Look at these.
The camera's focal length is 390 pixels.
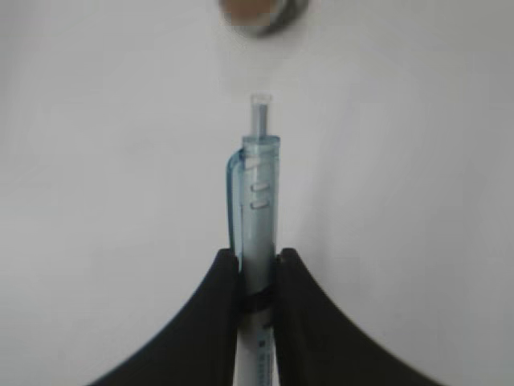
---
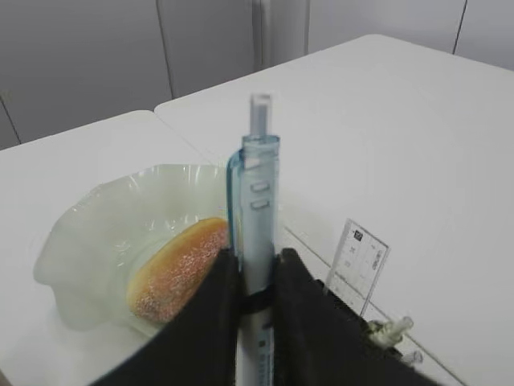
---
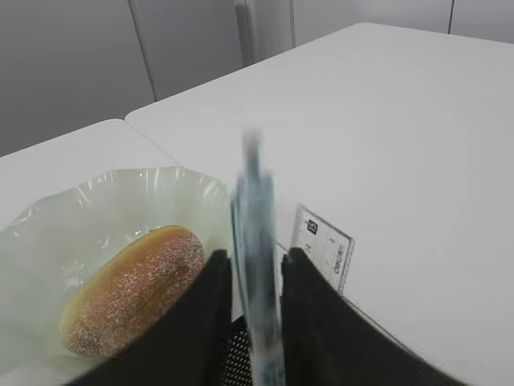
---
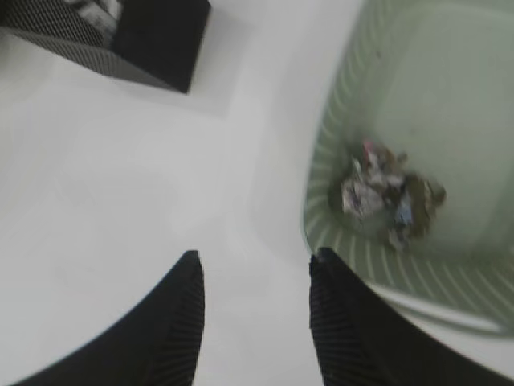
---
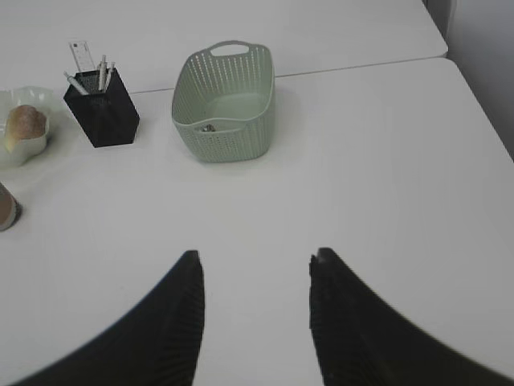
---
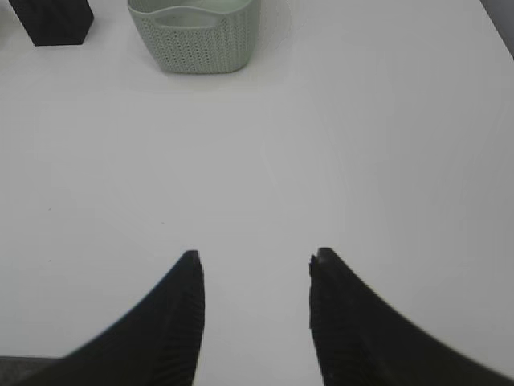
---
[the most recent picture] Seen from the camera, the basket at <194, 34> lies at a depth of 0.450 m.
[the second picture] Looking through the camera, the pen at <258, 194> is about 0.105 m away.
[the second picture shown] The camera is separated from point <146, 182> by 0.449 m.
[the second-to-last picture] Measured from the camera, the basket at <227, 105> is 0.719 m away.
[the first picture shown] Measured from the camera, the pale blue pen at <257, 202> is 0.105 m away.
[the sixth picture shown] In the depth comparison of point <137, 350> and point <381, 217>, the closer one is point <137, 350>.
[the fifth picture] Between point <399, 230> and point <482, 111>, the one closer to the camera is point <399, 230>.
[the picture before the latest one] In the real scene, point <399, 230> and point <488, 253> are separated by 0.099 m, point to point.
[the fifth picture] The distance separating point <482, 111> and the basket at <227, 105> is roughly 0.418 m.
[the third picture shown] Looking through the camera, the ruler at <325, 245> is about 0.154 m away.
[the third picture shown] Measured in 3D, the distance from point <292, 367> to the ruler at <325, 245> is 0.059 m.
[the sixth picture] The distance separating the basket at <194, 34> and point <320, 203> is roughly 0.240 m.
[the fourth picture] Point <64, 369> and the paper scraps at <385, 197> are 0.231 m apart.
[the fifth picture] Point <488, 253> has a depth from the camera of 0.463 m.
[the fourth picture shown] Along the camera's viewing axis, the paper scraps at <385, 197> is 0.263 m out.
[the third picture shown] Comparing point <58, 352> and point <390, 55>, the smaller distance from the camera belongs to point <58, 352>.
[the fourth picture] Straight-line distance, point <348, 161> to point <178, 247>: 0.139 m.
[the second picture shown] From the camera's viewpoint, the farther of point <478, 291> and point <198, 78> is point <198, 78>.
